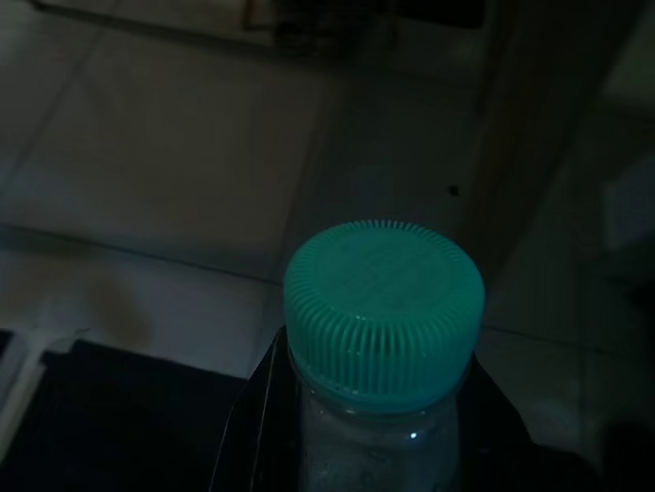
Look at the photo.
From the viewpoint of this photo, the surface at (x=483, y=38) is 32.7 inches away.
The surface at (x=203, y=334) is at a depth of 22.2 inches.
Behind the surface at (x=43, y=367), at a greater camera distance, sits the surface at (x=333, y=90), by 10.0 inches.
